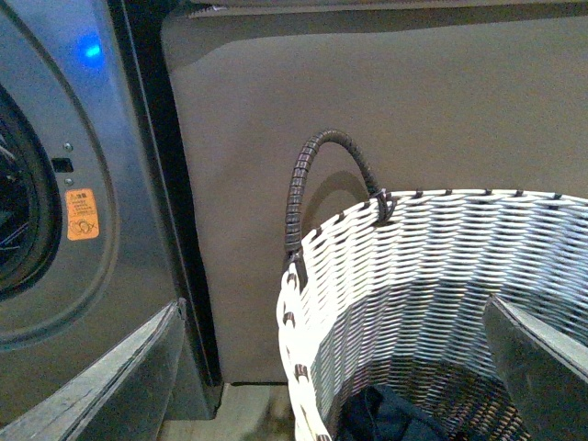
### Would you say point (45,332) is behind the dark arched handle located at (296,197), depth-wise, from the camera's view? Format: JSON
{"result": true}

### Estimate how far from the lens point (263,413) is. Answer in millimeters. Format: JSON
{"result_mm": 603}

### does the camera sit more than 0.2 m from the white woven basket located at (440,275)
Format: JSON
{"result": true}

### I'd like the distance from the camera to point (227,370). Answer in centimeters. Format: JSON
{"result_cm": 55}

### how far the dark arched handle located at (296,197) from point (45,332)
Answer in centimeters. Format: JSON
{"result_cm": 43}

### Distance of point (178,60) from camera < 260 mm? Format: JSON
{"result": false}

